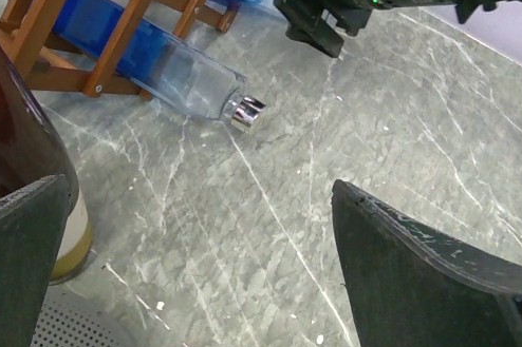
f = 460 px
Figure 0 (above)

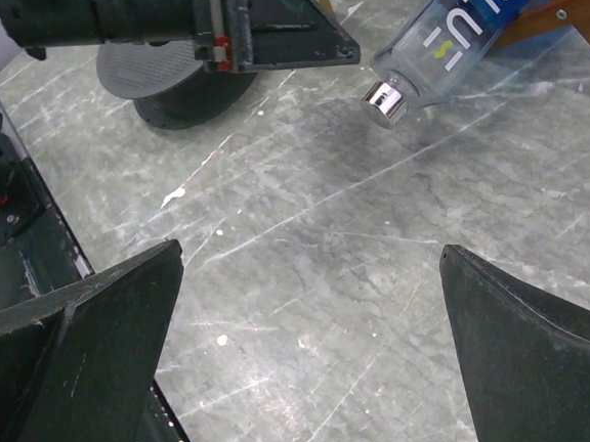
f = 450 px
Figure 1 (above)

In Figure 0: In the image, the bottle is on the left.
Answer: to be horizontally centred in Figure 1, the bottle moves left.
